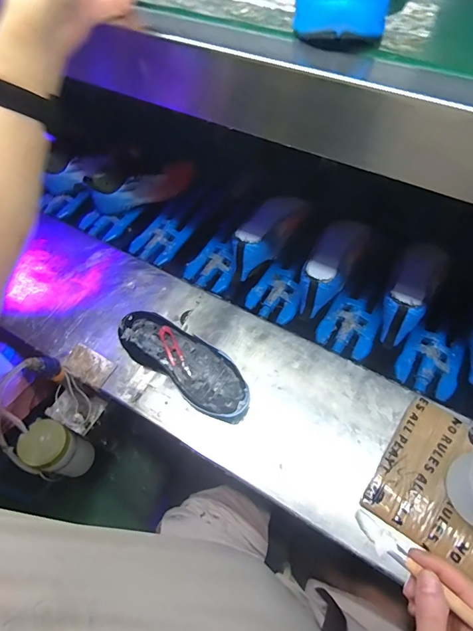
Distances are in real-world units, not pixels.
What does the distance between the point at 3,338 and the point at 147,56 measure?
0.68 m

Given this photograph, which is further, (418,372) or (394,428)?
(418,372)

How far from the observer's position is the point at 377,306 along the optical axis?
0.67 meters

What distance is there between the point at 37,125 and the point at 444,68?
1.167 feet

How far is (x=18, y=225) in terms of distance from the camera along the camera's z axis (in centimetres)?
34.9

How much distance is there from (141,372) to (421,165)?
2.000ft

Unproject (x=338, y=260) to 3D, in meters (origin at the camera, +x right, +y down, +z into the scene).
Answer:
(0.175, -0.095, 0.638)

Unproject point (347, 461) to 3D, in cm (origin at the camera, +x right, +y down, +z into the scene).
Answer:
(15.6, 20.4, 52.1)

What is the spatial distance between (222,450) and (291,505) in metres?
0.12

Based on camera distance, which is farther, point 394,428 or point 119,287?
point 119,287

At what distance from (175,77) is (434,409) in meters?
0.82

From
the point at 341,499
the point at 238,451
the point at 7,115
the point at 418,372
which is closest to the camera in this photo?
the point at 7,115

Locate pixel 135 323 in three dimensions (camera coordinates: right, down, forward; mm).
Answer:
(-169, 14, 621)

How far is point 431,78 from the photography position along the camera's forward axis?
31.0 centimetres

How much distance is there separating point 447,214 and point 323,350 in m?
0.42

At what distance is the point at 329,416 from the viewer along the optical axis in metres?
0.55

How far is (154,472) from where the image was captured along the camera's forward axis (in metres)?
1.21

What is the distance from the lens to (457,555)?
45.5 cm

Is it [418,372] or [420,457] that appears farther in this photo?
[418,372]

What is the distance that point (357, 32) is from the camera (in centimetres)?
32.1

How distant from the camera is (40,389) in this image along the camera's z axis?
33.60 inches

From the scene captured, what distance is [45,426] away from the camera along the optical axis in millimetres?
611

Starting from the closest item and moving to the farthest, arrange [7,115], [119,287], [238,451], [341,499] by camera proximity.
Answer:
[7,115]
[341,499]
[238,451]
[119,287]
